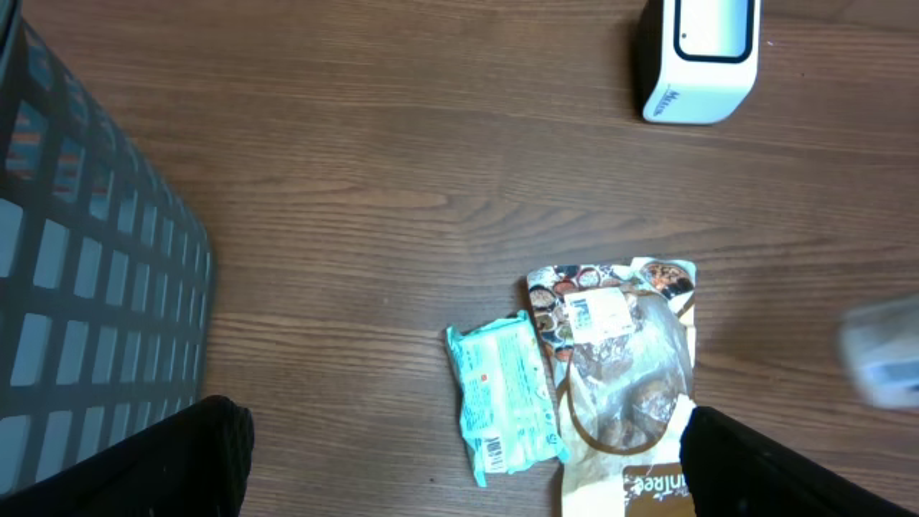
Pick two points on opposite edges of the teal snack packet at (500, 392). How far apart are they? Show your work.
True size ≈ 11.3 cm
Edges: (483, 327), (521, 470)
Apparent size = sqrt((521 - 483)^2 + (470 - 327)^2) = 148 px
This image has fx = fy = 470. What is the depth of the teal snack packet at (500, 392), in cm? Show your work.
Depth = focal length * true size / apparent size = 470 * 11.3 / 148 = 35.9 cm
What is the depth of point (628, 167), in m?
0.448
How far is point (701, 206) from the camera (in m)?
0.444
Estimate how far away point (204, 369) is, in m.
0.370
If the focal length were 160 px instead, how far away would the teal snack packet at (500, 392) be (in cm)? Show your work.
Depth = focal length * true size / apparent size = 160 * 11.3 / 148 = 12.2 cm
